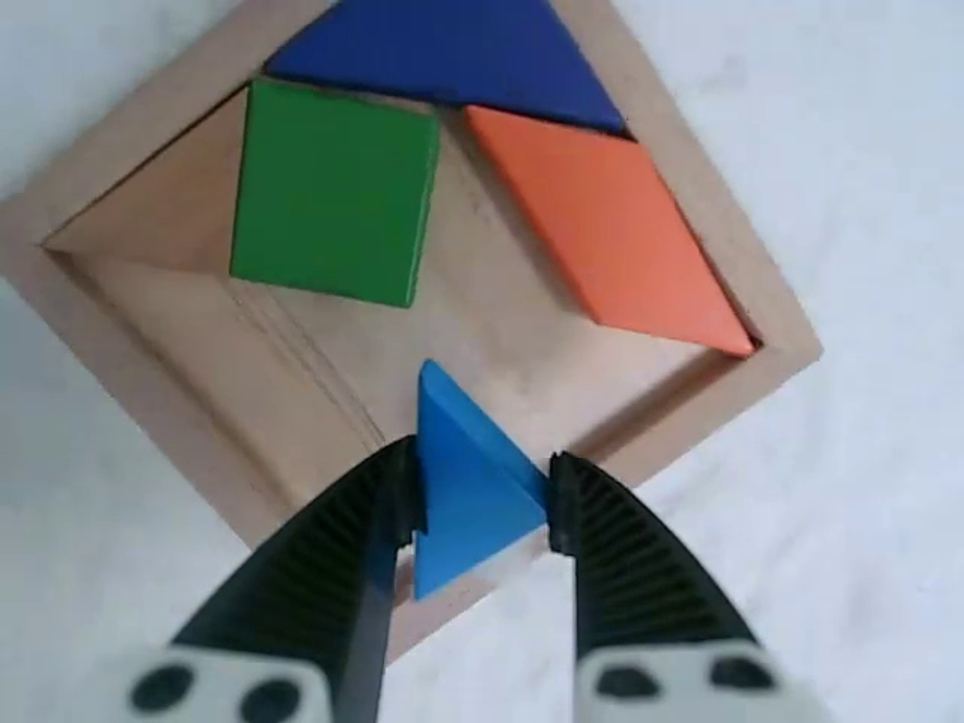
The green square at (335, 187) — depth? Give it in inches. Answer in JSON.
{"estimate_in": 4.7}
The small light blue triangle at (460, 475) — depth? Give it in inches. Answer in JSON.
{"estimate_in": 4.8}
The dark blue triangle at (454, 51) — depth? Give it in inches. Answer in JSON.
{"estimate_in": 4.7}
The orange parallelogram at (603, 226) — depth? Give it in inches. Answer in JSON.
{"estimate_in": 5.1}
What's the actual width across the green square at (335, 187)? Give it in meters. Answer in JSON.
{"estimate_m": 0.033}
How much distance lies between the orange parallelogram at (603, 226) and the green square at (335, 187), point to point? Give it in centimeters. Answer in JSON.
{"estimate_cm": 5.0}
